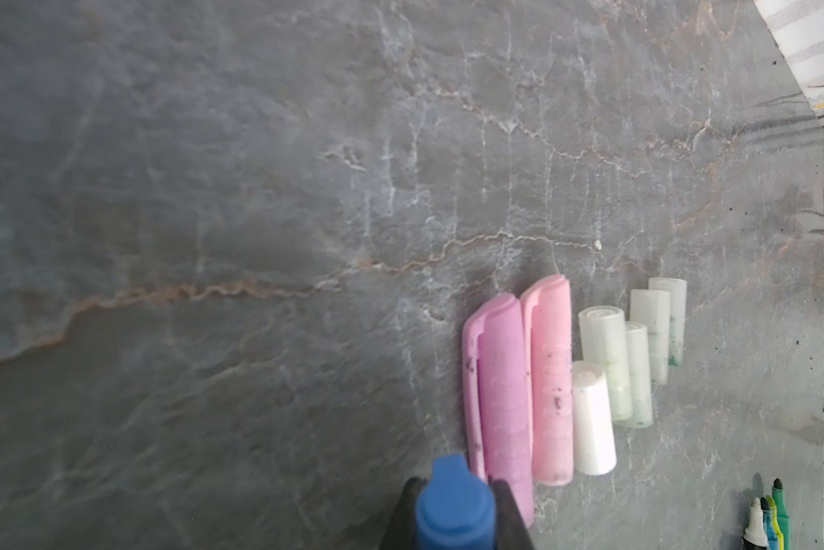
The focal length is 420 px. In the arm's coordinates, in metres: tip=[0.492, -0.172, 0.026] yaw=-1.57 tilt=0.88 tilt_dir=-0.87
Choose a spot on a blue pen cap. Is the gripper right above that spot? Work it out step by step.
Blue pen cap: pixel (455, 527)
Going straight down, the gripper lands at: (422, 481)
Gap right in the picture ≈ -0.021 m, ignoring height (the point only appears right of the landing spot because of the viewpoint)
Gap up in the picture ≈ 0.010 m, ignoring height (the point only appears below the landing spot because of the viewpoint)
Picture right, in the arm's axes = (cos(yaw), sin(yaw)) = (cos(-1.57), sin(-1.57)) = (0.001, -1.000)
Picture up, in the arm's axes = (-sin(yaw), cos(yaw)) = (1.000, 0.001)
Move = gap right × picture right + gap up × picture up = -0.021 × (0.001, -1.000) + 0.010 × (1.000, 0.001) = (0.010, 0.021) m
Target = tip + move = (0.492, -0.172) + (0.010, 0.021) = (0.502, -0.151) m
Distance to move = √(0.010² + 0.021²) = 0.023 m
Lined up (within 0.02 m)? 0.023 ≥ 0.02, so no
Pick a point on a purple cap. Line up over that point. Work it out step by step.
Purple cap: pixel (503, 389)
Going straight down, the gripper lands at: (422, 481)
Gap right in the picture ≈ 0.018 m
Gap up in the picture ≈ 0.020 m
Picture right, in the arm's axes = (cos(yaw), sin(yaw)) = (cos(-1.57), sin(-1.57)) = (0.001, -1.000)
Picture up, in the arm's axes = (-sin(yaw), cos(yaw)) = (1.000, 0.001)
Move = gap right × picture right + gap up × picture up = 0.018 × (0.001, -1.000) + 0.020 × (1.000, 0.001) = (0.020, -0.018) m
Target = tip + move = (0.492, -0.172) + (0.020, -0.018) = (0.512, -0.190) m
Distance to move = √(0.020² + (-0.018)²) = 0.027 m
Already lined up (within 0.02 m)? 0.027 ≥ 0.02, so no
